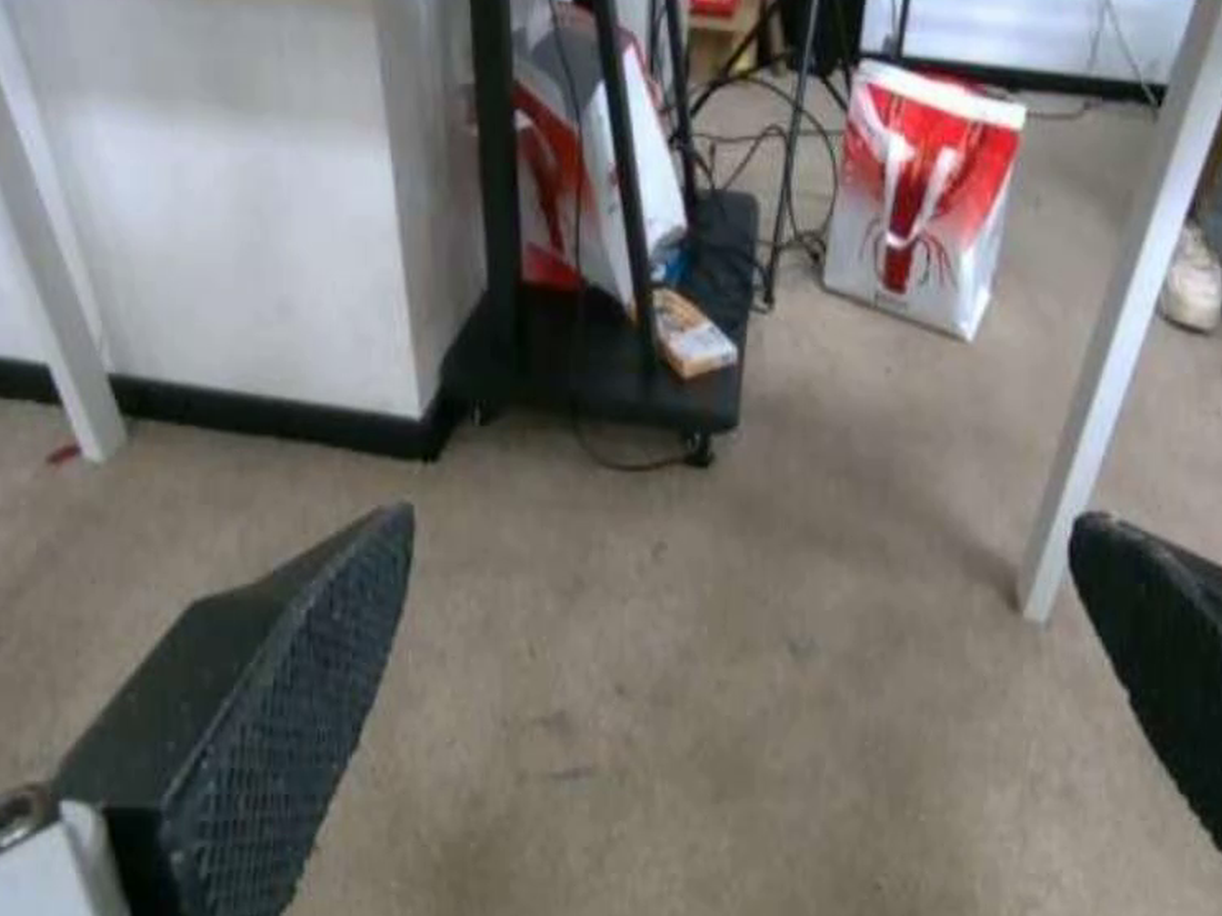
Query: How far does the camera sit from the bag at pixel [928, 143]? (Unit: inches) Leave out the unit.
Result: 52.9
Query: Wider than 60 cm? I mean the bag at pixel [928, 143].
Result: no
